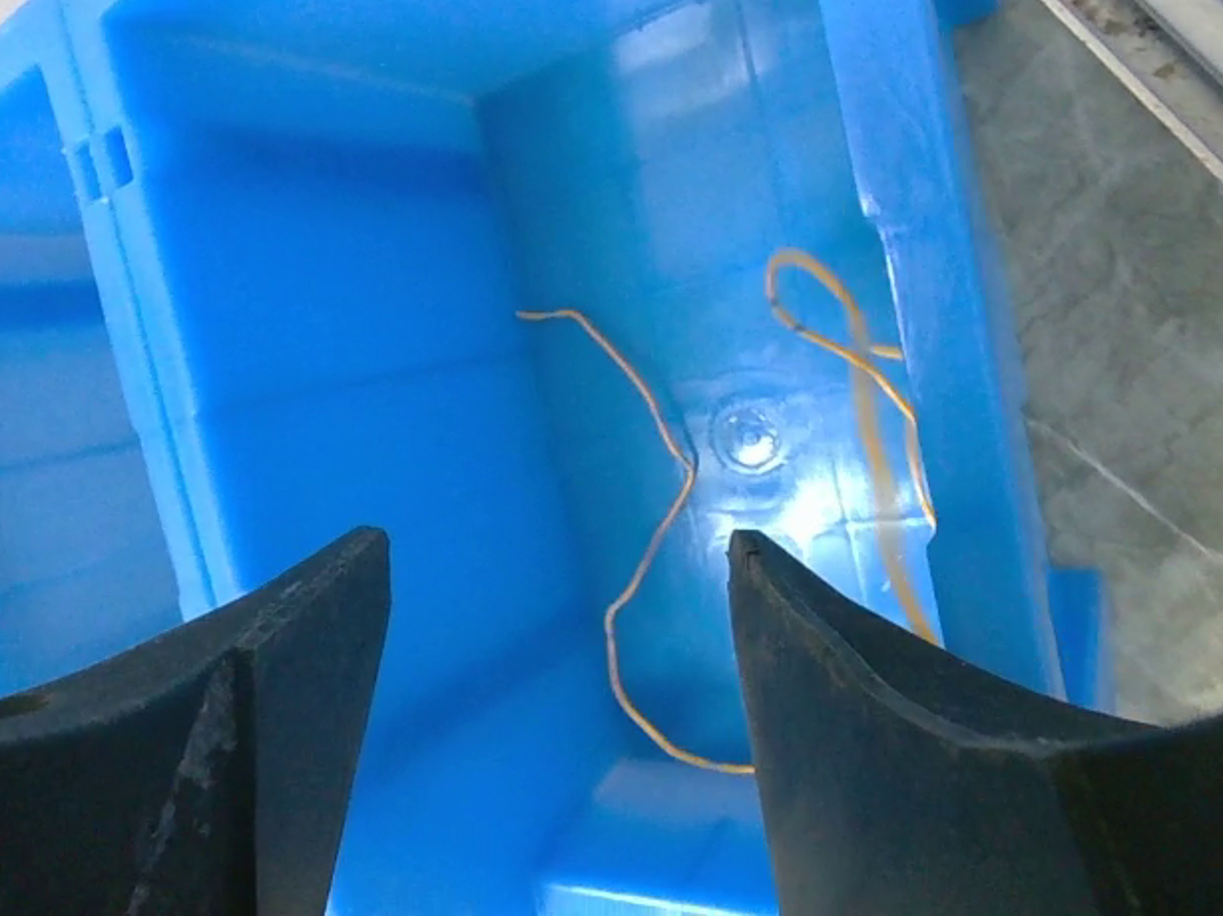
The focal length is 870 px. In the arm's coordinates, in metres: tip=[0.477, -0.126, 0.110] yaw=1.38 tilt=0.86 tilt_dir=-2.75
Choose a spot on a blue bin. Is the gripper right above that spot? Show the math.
Blue bin: at (194, 239)
Going straight down, the gripper lands at: (759, 451)
Offset right in the picture ≈ -0.081 m
Offset up in the picture ≈ 0.053 m
Picture right, in the arm's axes = (cos(yaw), sin(yaw)) = (cos(1.38), sin(1.38)) = (0.190, 0.982)
Picture up, in the arm's axes = (-sin(yaw), cos(yaw)) = (-0.982, 0.190)
Move = offset right × picture right + offset up × picture up = -0.081 × (0.190, 0.982) + 0.053 × (-0.982, 0.190) = (-0.067, -0.069) m
Target = tip + move = (0.477, -0.126) + (-0.067, -0.069) = (0.410, -0.195) m
Distance to move = √((-0.067)² + (-0.069)²) = 0.096 m
Lined up (within 0.02 m)? 0.096 ≥ 0.02, so no
